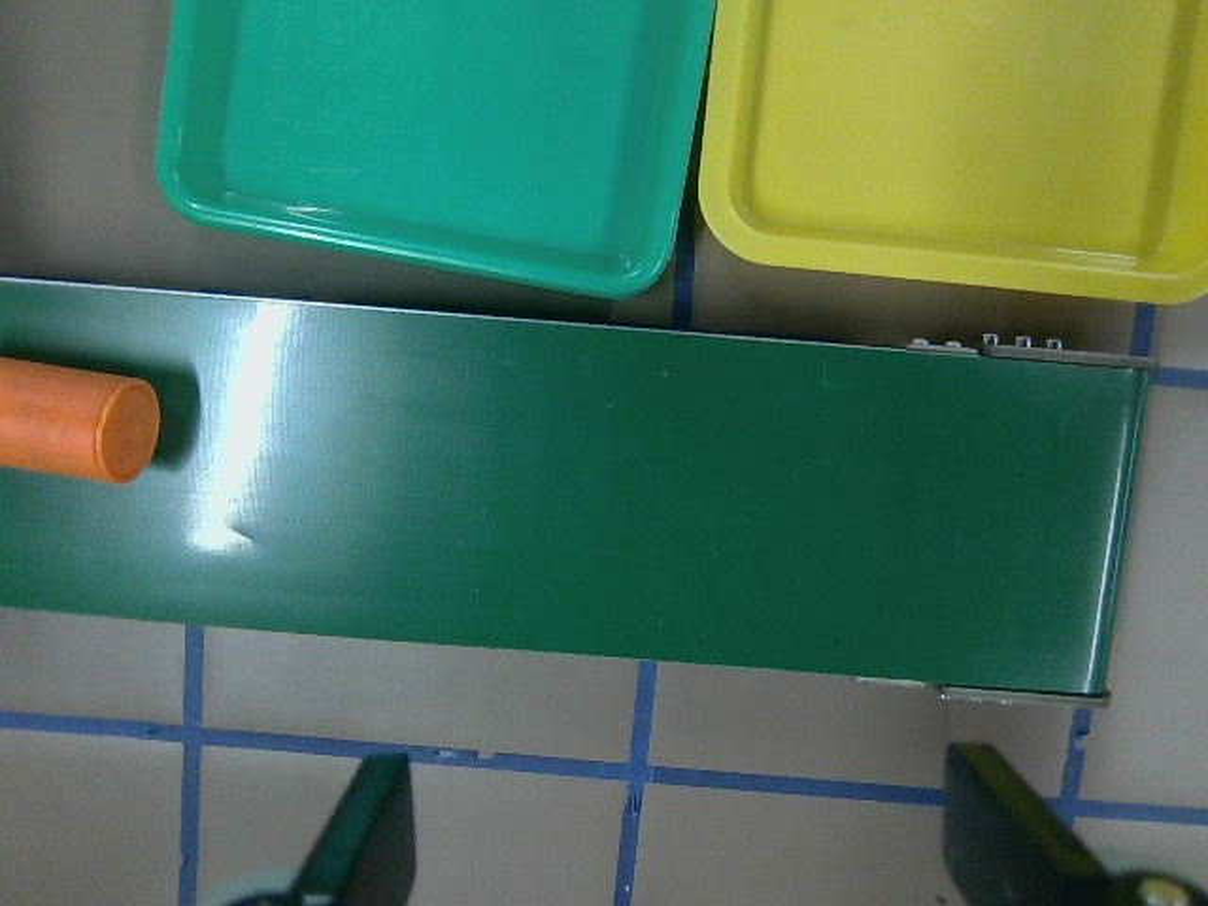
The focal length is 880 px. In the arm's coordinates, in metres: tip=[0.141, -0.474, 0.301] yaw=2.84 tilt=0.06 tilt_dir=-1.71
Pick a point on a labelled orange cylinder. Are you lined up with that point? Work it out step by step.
Labelled orange cylinder: pixel (72, 423)
Spot straight below the gripper: (641, 553)
Error right in the image ≈ -0.235 m
Error up in the image ≈ 0.065 m
Image right, in the arm's axes = (cos(yaw), sin(yaw)) = (cos(2.84), sin(2.84)) = (-0.955, 0.297)
Image up, in the arm's axes = (-sin(yaw), cos(yaw)) = (-0.297, -0.955)
Move = error right × image right + error up × image up = -0.235 × (-0.955, 0.297) + 0.065 × (-0.297, -0.955) = (0.205, -0.132) m
Goal = tip + move = (0.141, -0.474) + (0.205, -0.132) = (0.346, -0.606) m
Length of the move = √(0.205² + (-0.132)²) = 0.244 m
Lined up (within 0.02 m)? 0.244 ≥ 0.02, so no
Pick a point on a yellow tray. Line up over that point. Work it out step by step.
Yellow tray: pixel (991, 142)
Spot straight below the gripper: (641, 553)
Error right in the image ≈ 0.179 m
Error up in the image ≈ 0.193 m
Image right, in the arm's axes = (cos(yaw), sin(yaw)) = (cos(2.84), sin(2.84)) = (-0.955, 0.297)
Image up, in the arm's axes = (-sin(yaw), cos(yaw)) = (-0.297, -0.955)
Move = error right × image right + error up × image up = 0.179 × (-0.955, 0.297) + 0.193 × (-0.297, -0.955) = (-0.228, -0.131) m
Goal = tip + move = (0.141, -0.474) + (-0.228, -0.131) = (-0.087, -0.605) m
Length of the move = √((-0.228)² + (-0.131)²) = 0.263 m
Lined up to begin with (within 0.02 m)? 0.263 ≥ 0.02, so no
